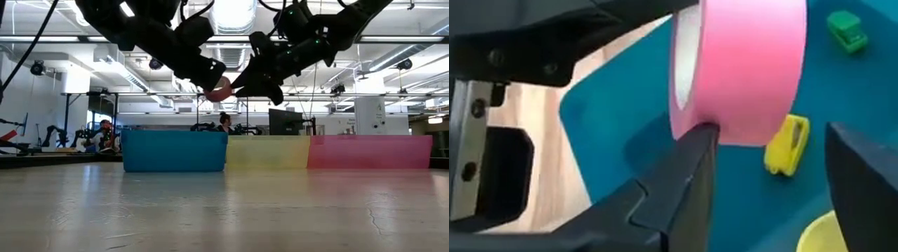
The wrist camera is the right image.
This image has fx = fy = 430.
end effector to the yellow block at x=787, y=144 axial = 16 centimetres.
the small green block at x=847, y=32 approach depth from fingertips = 22 centimetres.
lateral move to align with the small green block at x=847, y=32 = Right 7 centimetres.
